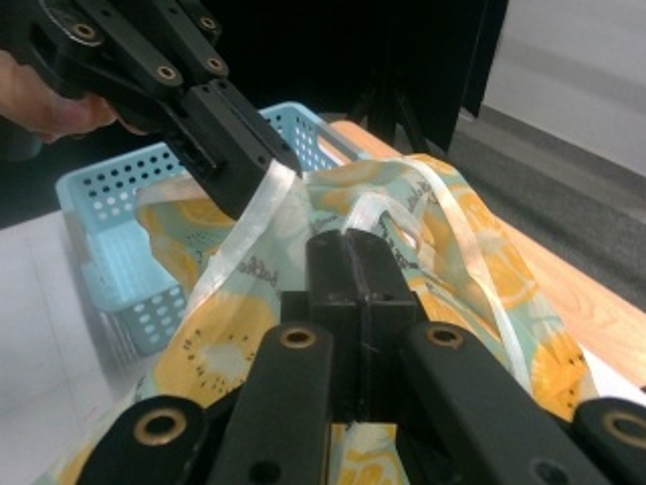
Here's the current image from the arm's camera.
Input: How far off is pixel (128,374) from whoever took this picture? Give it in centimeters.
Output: 37.8 centimeters
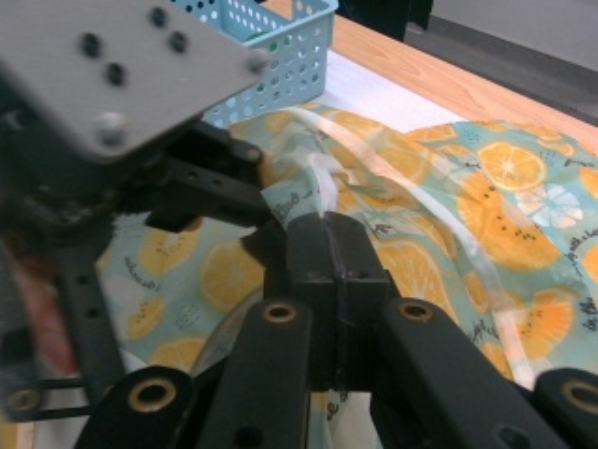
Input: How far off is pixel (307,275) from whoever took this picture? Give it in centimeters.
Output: 10.2 centimeters
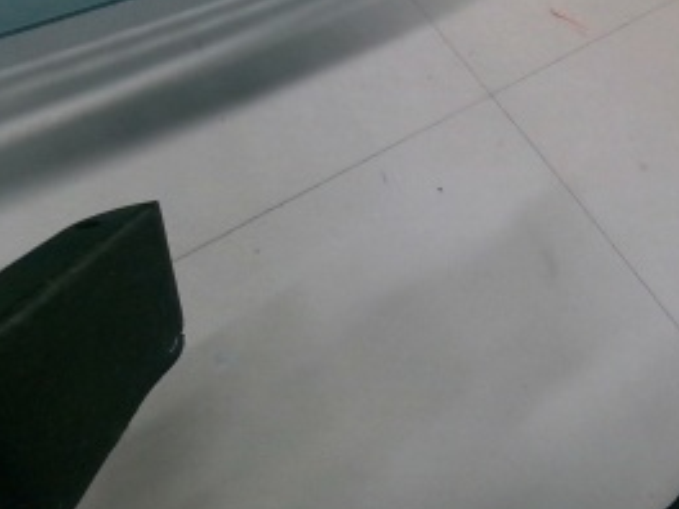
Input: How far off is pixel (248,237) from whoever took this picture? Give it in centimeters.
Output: 13.4 centimeters
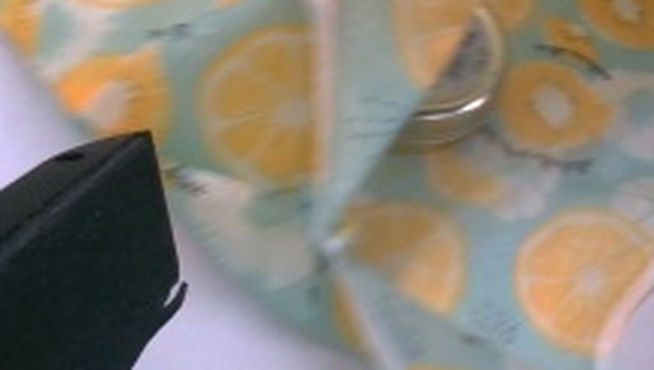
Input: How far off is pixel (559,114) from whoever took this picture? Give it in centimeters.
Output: 24.9 centimeters
